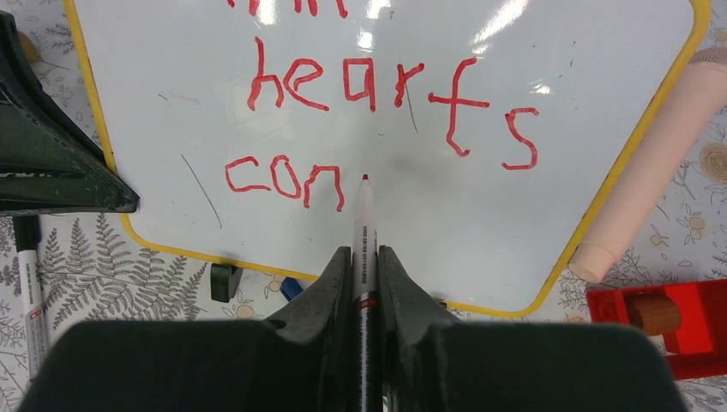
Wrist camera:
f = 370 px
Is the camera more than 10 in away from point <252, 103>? nope
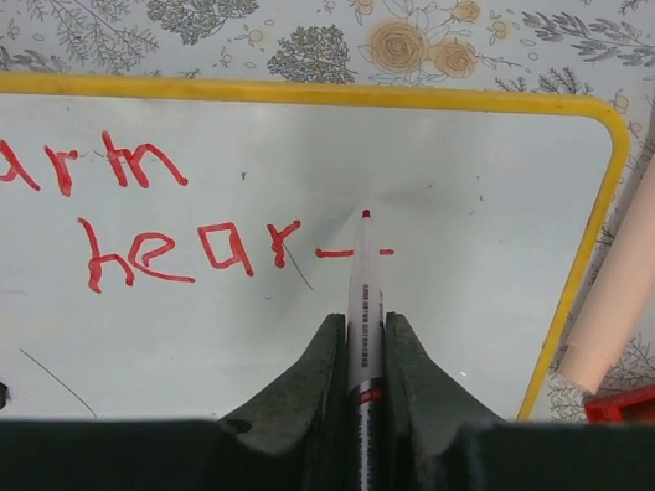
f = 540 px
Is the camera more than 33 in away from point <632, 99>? nope
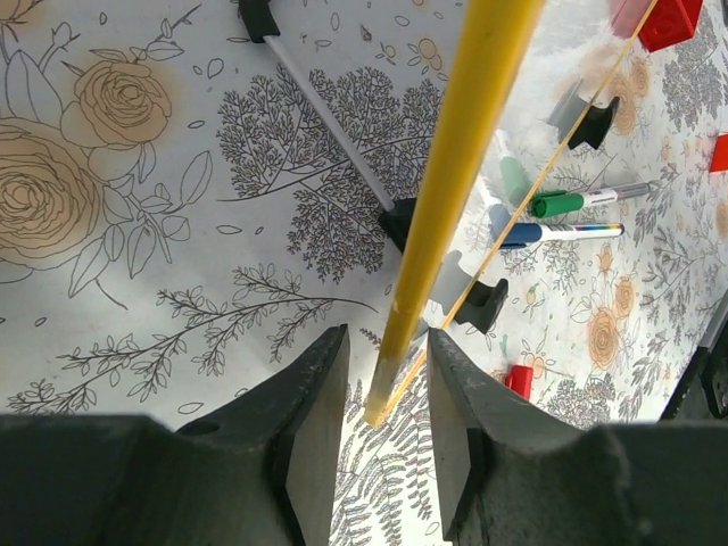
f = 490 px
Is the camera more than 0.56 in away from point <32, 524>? yep
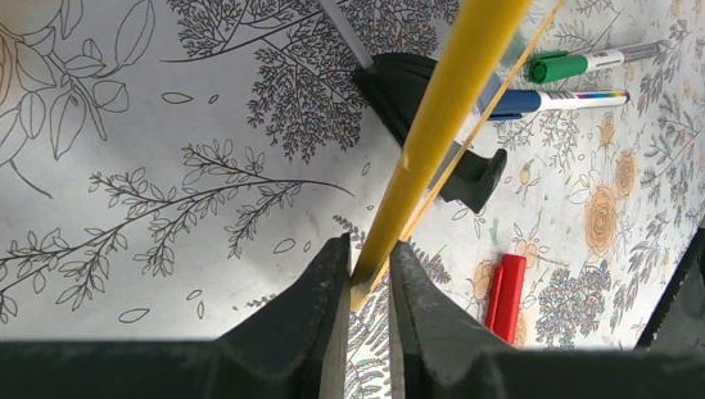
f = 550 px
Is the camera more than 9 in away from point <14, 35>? nope
